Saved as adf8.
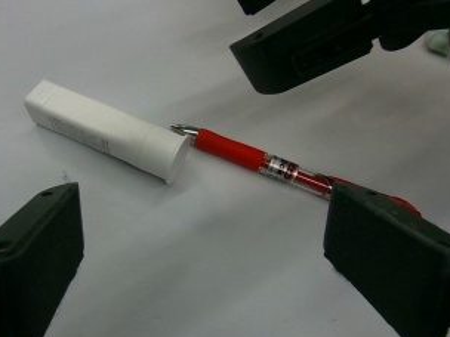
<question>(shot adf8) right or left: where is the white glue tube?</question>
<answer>left</answer>
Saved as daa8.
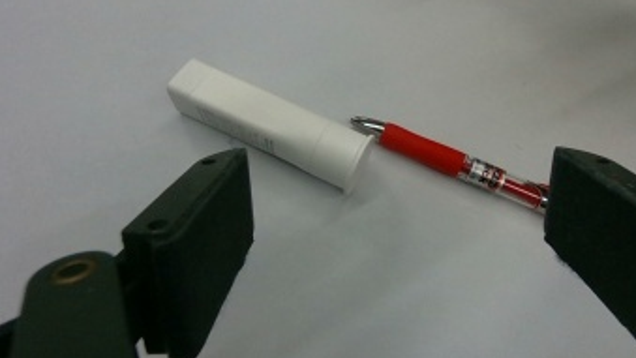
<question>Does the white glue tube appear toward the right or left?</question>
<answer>left</answer>
